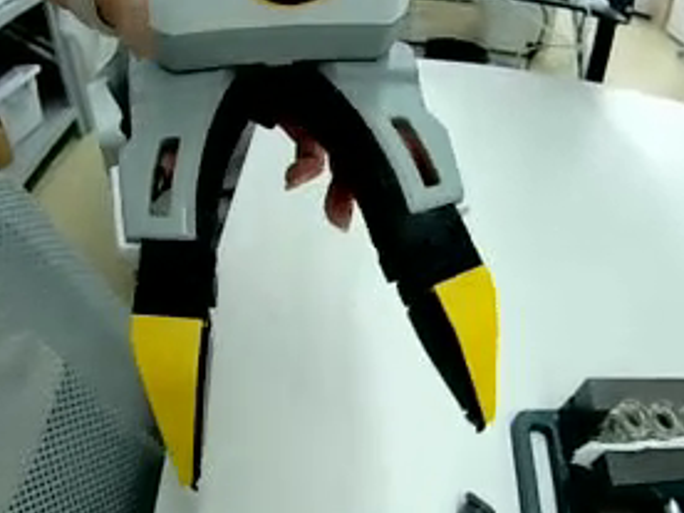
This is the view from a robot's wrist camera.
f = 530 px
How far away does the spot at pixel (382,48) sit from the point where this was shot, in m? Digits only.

0.159

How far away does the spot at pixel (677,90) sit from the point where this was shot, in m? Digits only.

2.519

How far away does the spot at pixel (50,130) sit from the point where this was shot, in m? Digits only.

1.645

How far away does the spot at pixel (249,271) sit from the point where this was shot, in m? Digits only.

0.351

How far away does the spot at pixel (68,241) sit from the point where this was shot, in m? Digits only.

0.240

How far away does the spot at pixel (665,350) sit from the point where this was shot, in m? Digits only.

0.308

